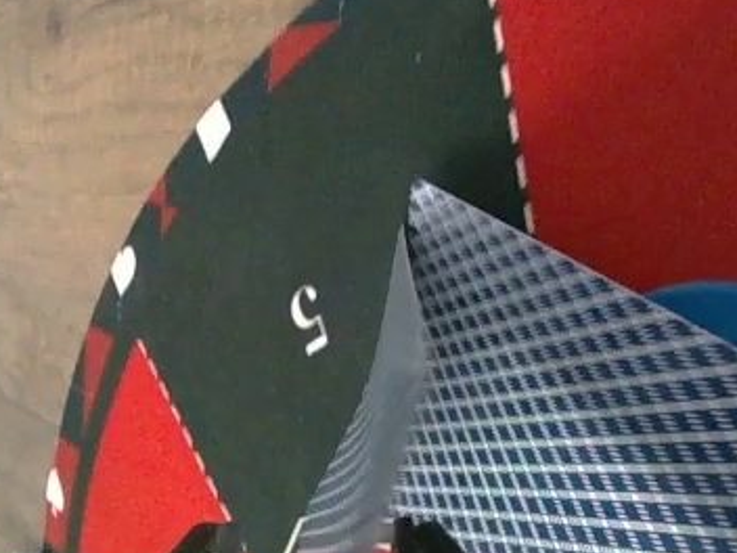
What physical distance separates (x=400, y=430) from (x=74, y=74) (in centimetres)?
17.0

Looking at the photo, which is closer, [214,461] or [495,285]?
[495,285]

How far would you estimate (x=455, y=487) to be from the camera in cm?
13.6

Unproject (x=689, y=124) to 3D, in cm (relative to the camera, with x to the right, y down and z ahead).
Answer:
(4.3, -2.1, 11.5)

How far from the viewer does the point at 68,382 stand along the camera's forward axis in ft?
0.875

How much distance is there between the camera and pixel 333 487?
169 millimetres

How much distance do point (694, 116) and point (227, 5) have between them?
0.117m

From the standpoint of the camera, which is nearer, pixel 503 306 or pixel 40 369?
pixel 503 306

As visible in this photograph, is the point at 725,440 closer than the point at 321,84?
Yes

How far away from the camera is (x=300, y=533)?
18.0cm

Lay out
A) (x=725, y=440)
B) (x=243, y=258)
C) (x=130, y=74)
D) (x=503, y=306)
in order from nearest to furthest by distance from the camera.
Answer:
(x=725, y=440) → (x=503, y=306) → (x=243, y=258) → (x=130, y=74)

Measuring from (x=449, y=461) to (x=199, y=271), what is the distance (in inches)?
3.58

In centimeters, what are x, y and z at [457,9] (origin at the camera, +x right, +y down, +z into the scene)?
(1.5, -4.6, 14.1)

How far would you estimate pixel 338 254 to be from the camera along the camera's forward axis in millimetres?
166

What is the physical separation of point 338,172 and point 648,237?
2.60 inches

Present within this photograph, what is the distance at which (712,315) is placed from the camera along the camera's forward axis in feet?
0.372

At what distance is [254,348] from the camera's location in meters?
0.188

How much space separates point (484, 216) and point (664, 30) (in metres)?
0.039

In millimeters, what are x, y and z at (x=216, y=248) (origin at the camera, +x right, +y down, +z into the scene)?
(-37, -7, 196)

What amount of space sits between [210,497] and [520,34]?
0.444ft

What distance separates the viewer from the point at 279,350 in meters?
0.182

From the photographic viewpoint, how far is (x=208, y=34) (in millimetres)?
197

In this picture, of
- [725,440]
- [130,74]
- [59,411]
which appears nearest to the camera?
[725,440]
